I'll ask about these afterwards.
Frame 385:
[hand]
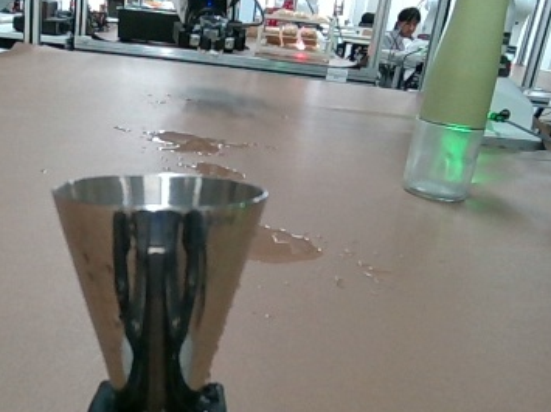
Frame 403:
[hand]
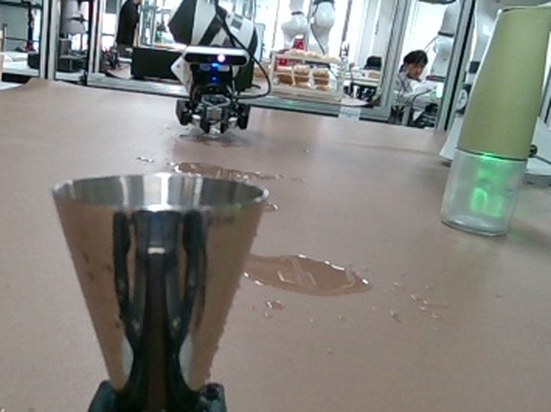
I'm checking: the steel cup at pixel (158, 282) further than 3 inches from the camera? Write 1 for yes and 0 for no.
1
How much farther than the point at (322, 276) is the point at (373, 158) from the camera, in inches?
25.4 inches.
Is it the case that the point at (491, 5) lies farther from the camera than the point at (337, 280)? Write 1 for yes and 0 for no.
1
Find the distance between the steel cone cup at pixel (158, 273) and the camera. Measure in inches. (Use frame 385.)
4.2 inches.
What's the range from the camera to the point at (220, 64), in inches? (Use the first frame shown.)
91.8 inches.
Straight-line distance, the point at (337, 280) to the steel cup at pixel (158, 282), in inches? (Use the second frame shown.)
14.2 inches.
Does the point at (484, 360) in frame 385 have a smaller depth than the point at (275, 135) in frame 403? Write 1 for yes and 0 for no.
1
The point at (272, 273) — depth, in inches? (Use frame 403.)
17.8 inches.
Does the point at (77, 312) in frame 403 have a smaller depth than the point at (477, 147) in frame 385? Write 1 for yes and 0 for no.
1
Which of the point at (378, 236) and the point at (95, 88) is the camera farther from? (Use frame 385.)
The point at (95, 88).
